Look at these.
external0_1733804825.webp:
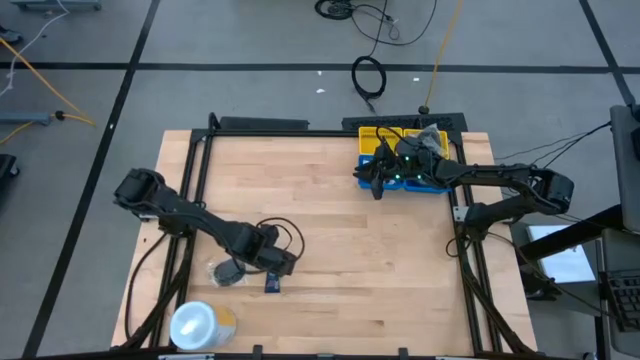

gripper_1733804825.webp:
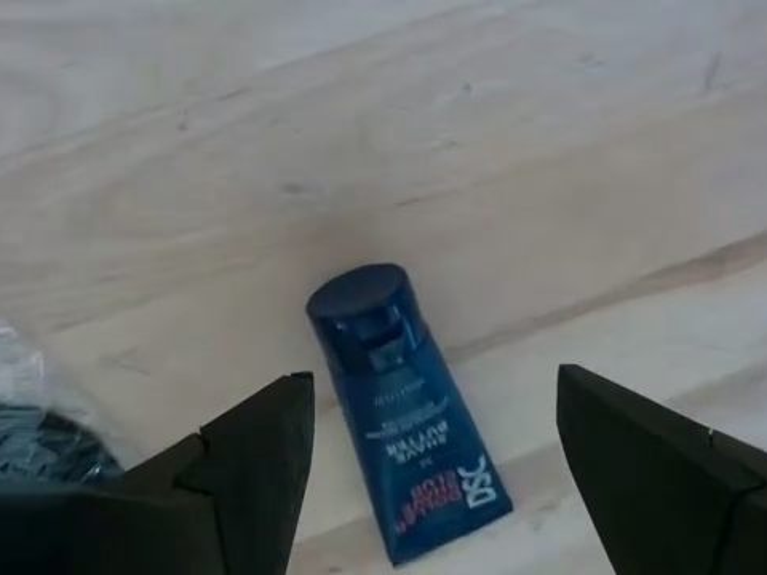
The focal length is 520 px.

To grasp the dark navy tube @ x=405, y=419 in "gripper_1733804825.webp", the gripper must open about 3.4 cm.
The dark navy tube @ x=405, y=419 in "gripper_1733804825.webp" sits 14.7 cm from the camera.
